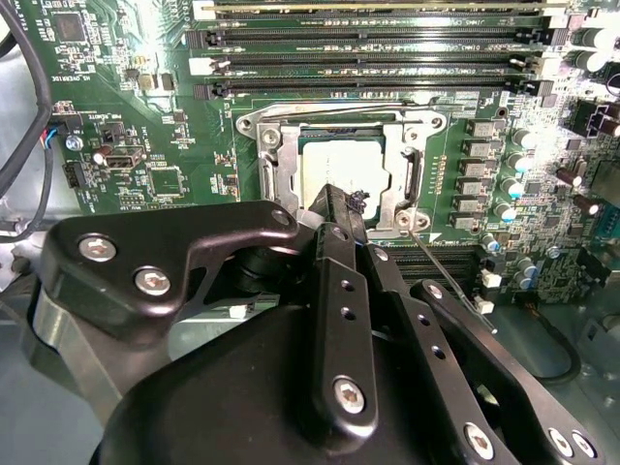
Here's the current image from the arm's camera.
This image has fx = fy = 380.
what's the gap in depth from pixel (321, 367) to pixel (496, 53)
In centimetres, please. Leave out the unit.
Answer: 10.5
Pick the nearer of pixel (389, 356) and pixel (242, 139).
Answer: pixel (389, 356)
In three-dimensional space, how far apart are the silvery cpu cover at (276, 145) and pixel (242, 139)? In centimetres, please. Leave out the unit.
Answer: 1.8
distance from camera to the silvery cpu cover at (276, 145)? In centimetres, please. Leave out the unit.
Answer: 18.8
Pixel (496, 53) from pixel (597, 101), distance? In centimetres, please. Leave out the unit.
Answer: 5.9
